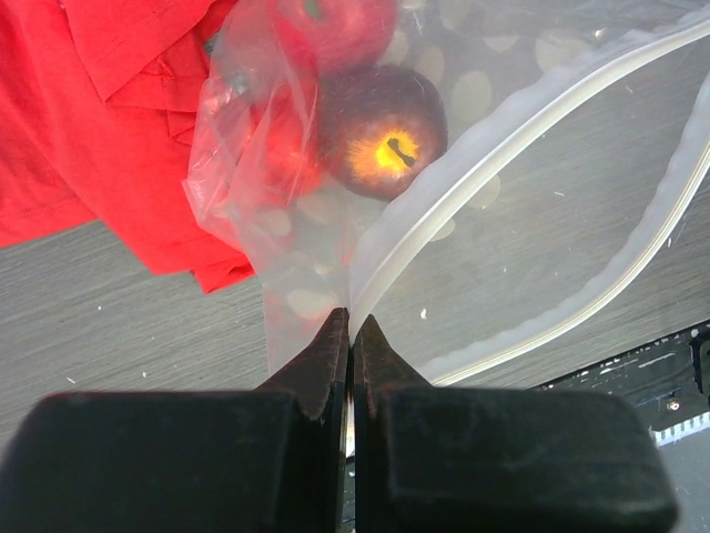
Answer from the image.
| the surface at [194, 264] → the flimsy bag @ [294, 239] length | 8.2 cm |
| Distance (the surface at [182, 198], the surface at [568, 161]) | 30.3 cm |
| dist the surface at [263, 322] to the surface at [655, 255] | 35.5 cm |
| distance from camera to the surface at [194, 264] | 32.2 cm |
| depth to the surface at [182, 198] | 30.5 cm |
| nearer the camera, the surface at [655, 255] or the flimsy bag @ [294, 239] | the flimsy bag @ [294, 239] |
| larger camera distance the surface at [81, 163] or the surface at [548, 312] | the surface at [548, 312] |
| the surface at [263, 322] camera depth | 35.9 cm |
